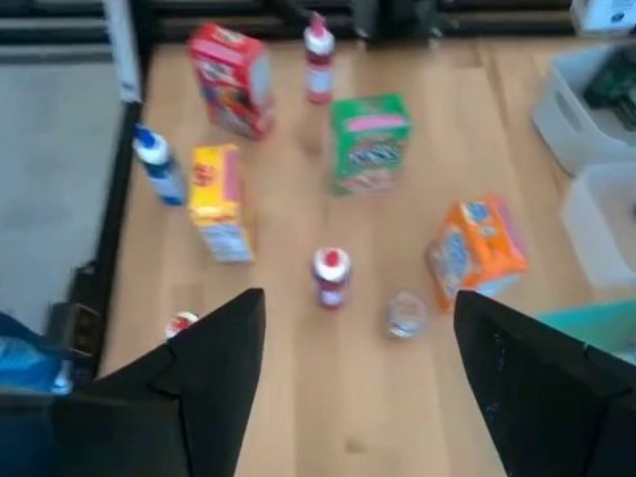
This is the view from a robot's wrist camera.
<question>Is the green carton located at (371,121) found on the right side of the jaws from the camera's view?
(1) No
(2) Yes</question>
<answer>(2)</answer>
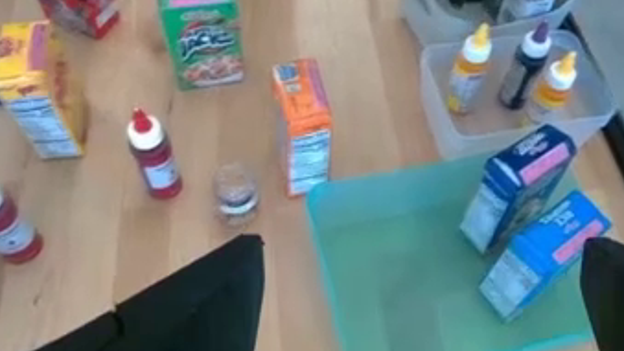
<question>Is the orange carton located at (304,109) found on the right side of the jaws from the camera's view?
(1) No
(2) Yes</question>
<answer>(1)</answer>
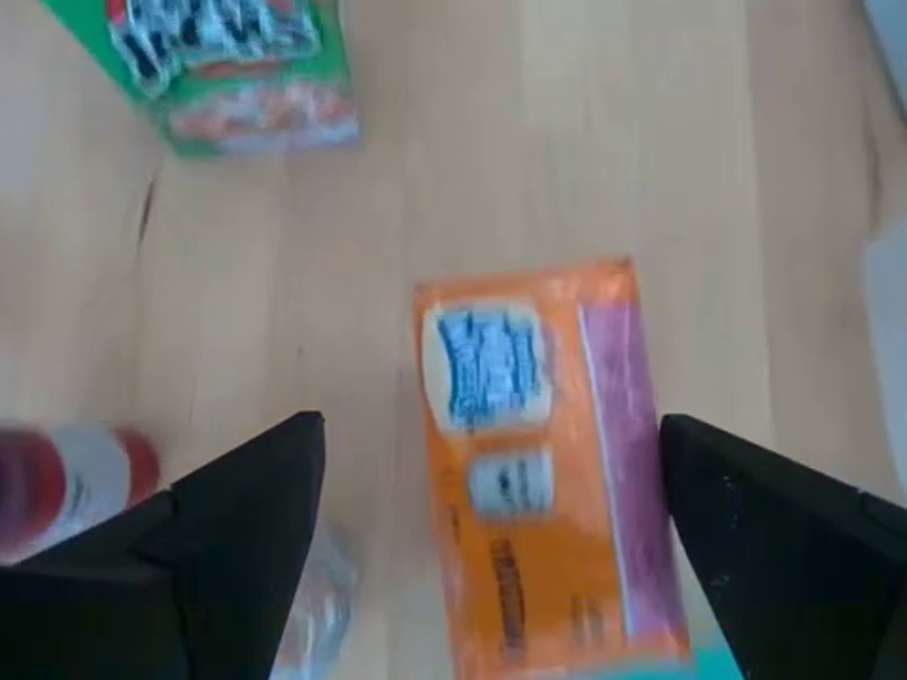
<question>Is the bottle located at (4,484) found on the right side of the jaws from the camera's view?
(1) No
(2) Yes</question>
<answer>(1)</answer>
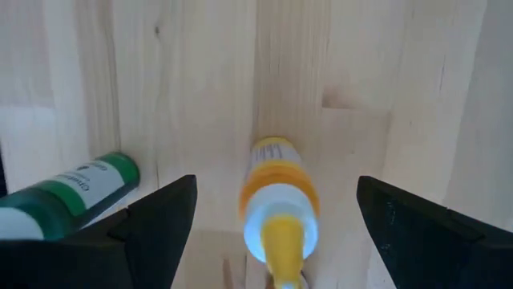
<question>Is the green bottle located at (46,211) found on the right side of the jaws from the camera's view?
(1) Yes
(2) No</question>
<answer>(2)</answer>
